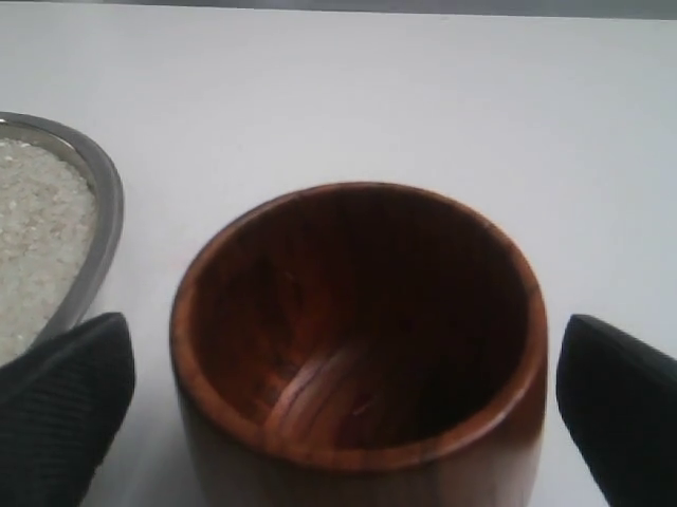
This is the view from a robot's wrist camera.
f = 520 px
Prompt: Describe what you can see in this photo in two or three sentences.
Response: A round, reddish-brown wooden container with an open top stands in the middle, and it looks empty. To the left is part of a metal dish holding white grains that look like rice. Dark gripper fingers show at the left and right edges, and the background is a plain white surface.

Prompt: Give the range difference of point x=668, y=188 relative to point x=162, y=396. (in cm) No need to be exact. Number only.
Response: 7

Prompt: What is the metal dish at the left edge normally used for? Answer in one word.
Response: Holding

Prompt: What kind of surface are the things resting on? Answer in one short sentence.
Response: They are on a plain white surface.

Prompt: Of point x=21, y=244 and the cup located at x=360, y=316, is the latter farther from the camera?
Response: no

